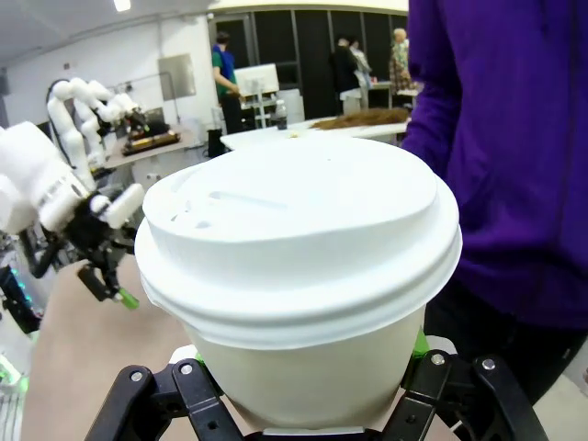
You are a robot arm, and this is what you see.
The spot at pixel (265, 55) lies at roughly 5.699 metres from the camera.
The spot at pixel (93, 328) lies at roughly 0.560 metres from the camera.
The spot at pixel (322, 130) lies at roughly 1.826 metres from the camera.
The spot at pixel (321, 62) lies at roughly 6.057 metres from the camera.
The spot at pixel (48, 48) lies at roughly 4.158 metres from the camera.
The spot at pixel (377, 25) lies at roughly 5.971 metres from the camera.
